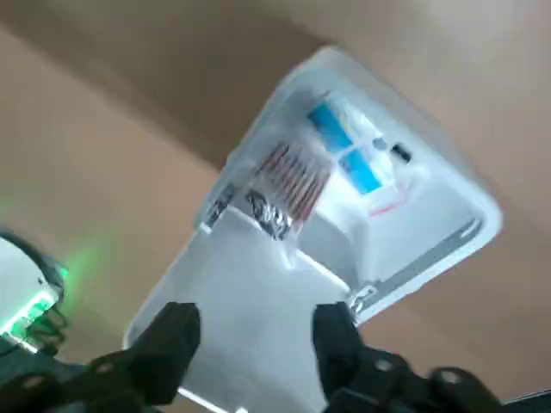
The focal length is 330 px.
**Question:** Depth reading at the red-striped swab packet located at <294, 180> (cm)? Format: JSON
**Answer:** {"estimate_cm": 27.1}

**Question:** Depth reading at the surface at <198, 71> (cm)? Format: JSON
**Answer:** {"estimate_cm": 29.4}

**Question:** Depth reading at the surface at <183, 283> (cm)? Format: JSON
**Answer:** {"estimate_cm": 18.7}

